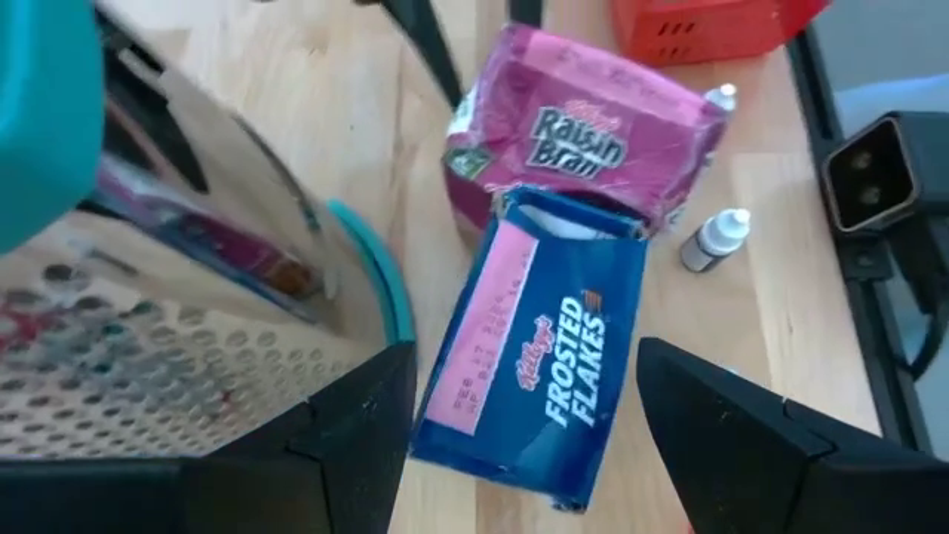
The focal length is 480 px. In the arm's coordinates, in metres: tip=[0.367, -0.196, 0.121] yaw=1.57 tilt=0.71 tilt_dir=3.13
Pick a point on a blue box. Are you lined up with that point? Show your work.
Blue box: pixel (537, 364)
Going straight down, the gripper lands at: (523, 355)
Error right in the image ≈ 0.003 m
Error up in the image ≈ -0.002 m
Image right, in the arm's axes = (cos(yaw), sin(yaw)) = (cos(1.57), sin(1.57)) = (0.001, 1.000)
Image up, in the arm's axes = (-sin(yaw), cos(yaw)) = (-1.000, 0.001)
Move = error right × image right + error up × image up = 0.003 × (0.001, 1.000) + (-0.002) × (-1.000, 0.001) = (0.002, 0.003) m
Target = tip + move = (0.367, -0.196) + (0.002, 0.003) = (0.369, -0.193) m
Distance to move = √(0.002² + 0.003²) = 0.004 m
Lined up (within 0.02 m)? 0.004 < 0.02, so yes
